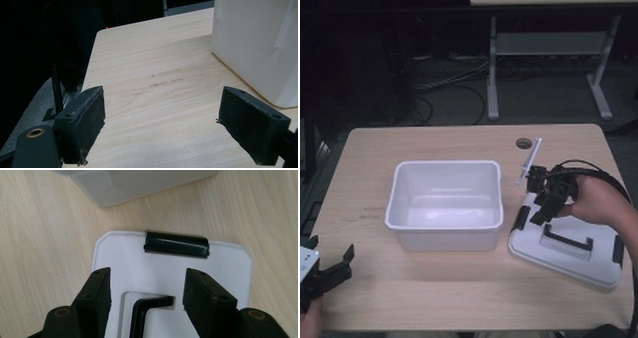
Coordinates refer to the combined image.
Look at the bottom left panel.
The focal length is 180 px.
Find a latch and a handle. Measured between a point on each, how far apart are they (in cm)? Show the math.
Latch: pixel (176, 244), depth ~ 18.9 cm
Handle: pixel (142, 323), depth ~ 18.9 cm
Difference in the image plane ~ 9.1 cm
Depth difference = 18.9 - 18.9 = 0.0 cm
Distance = sqrt(difference in the image plane**2 + depth difference**2) = sqrt(9.1**2 + 0.0**2) = 9.1 cm
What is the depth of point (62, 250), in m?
0.219
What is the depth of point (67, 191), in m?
0.213
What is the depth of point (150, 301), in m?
0.189
